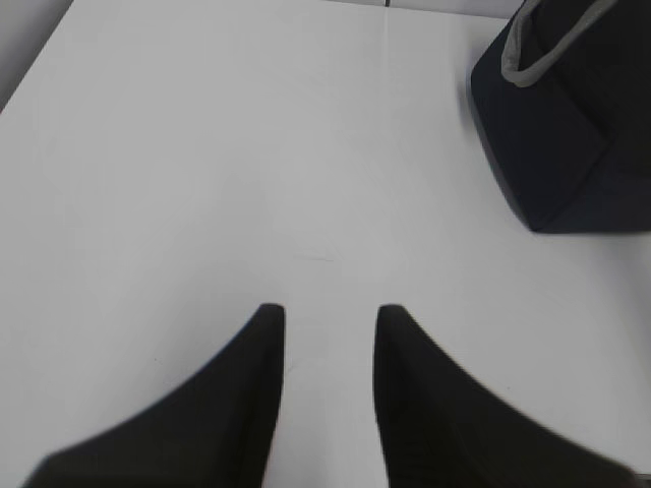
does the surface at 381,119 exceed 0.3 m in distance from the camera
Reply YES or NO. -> YES.
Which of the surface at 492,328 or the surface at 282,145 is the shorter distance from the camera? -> surface at 492,328
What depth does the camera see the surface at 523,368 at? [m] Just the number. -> 0.395
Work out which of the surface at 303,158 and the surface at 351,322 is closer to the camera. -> surface at 351,322
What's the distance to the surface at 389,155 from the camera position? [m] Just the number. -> 0.538
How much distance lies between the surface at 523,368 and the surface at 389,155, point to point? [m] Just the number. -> 0.252
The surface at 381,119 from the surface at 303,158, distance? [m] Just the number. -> 0.112
